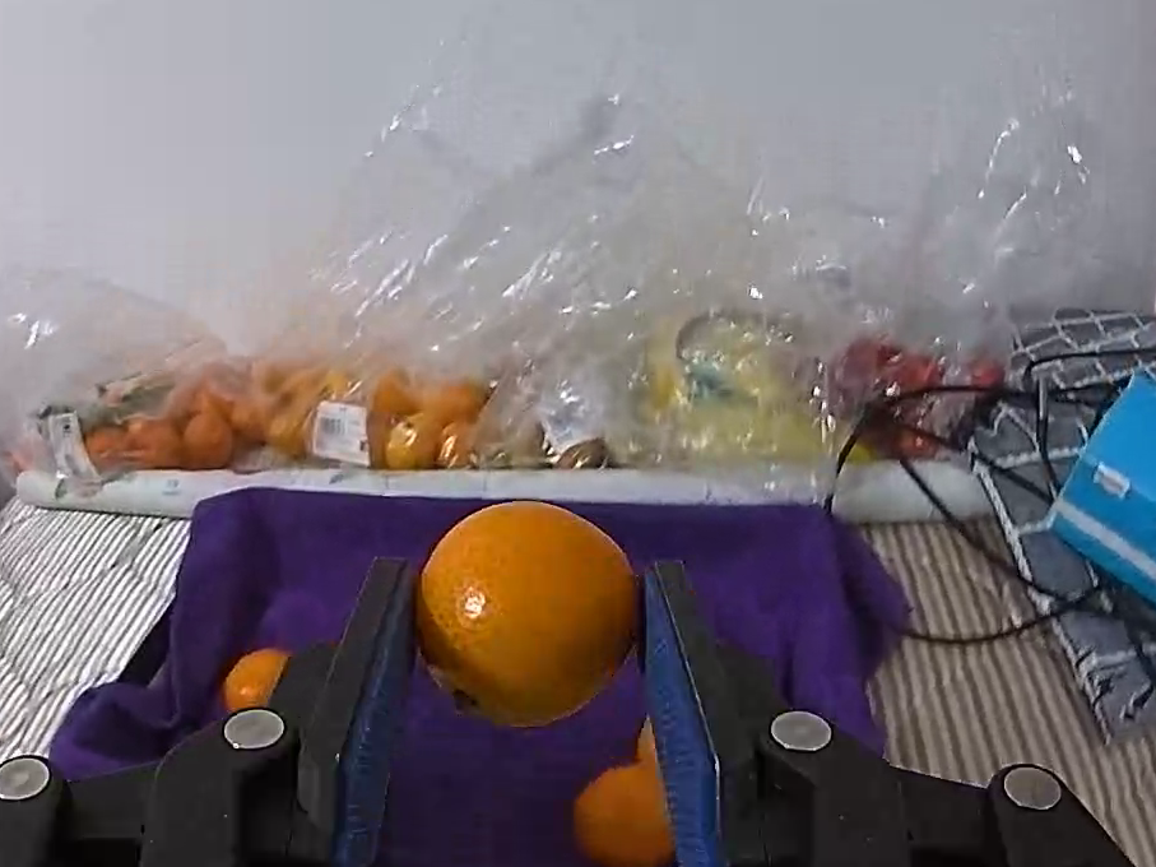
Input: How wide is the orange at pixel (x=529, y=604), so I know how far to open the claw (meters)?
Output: about 0.032 meters
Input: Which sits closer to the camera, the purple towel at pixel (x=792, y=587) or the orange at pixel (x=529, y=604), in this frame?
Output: the orange
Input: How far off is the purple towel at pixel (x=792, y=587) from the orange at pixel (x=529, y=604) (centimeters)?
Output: about 27.7 centimeters
